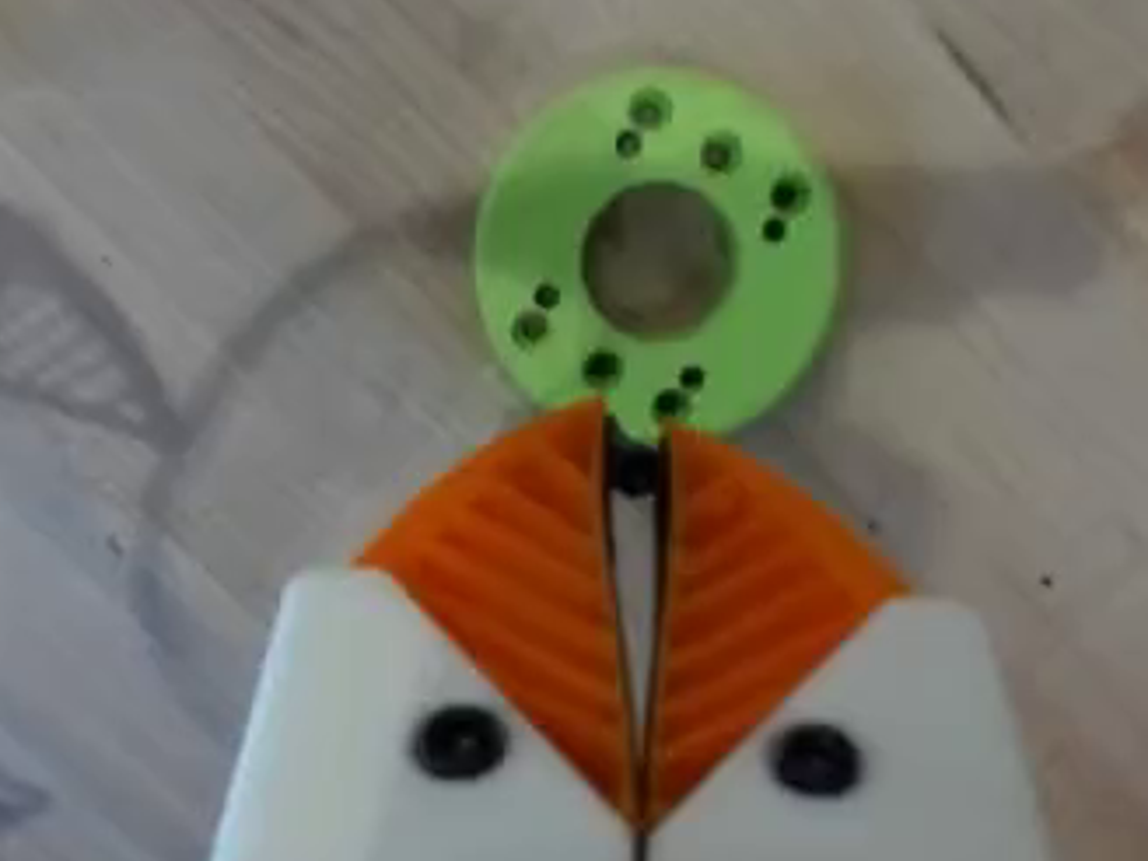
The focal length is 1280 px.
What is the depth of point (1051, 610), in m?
0.35
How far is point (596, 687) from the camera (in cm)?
15.3
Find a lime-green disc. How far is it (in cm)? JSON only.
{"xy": [652, 127], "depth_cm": 30.8}
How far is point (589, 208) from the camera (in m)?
0.31
